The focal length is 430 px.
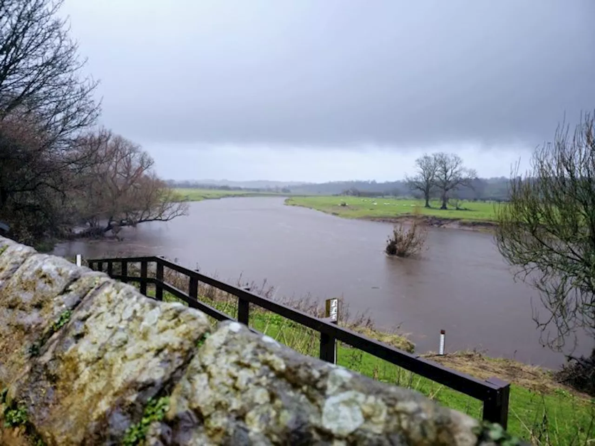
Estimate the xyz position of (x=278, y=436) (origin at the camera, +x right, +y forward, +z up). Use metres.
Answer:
(-0.05, 1.19, -0.59)

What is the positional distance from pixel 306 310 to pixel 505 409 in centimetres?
1077

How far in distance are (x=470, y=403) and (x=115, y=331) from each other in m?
6.83

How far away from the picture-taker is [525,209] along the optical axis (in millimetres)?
10812

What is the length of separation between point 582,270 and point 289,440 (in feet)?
36.1

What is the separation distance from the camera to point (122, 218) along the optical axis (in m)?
31.1

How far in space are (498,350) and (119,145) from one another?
1376 inches

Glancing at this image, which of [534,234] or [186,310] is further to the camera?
[534,234]

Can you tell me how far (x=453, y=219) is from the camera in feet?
151

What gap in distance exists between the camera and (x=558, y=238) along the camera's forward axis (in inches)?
413

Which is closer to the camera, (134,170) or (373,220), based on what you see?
(134,170)

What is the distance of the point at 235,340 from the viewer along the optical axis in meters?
1.44

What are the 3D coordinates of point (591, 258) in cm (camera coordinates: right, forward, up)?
(664, 975, -80)

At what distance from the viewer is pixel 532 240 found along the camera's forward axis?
1105 centimetres

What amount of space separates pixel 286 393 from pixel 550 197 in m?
11.0

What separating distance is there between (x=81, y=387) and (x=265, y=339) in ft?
2.61

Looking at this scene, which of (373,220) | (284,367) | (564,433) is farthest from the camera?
(373,220)

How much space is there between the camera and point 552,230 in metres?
10.4

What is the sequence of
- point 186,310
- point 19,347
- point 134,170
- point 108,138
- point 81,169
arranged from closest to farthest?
point 186,310, point 19,347, point 81,169, point 108,138, point 134,170

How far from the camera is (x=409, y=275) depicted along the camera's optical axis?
70.8 feet

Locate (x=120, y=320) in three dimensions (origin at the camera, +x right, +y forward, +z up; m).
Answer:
(-0.71, 1.73, -0.39)

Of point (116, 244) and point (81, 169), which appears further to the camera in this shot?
point (116, 244)

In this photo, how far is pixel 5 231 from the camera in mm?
8703
